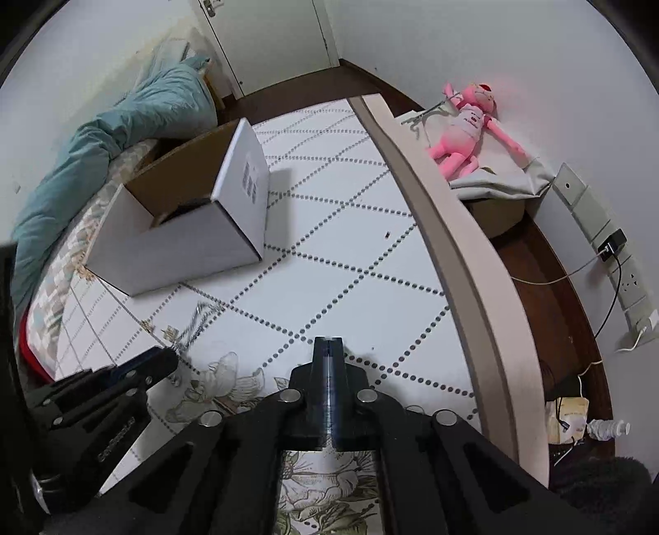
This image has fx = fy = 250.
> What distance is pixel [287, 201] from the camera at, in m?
Its depth is about 0.22 m.
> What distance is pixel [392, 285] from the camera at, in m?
Its depth is about 0.16 m.
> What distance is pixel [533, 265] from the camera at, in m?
Its depth is about 0.55 m.
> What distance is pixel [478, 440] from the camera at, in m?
Its depth is about 0.05 m.
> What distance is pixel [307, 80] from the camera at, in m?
Its depth is about 1.51 m.
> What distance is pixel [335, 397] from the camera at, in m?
Its depth is about 0.08 m.
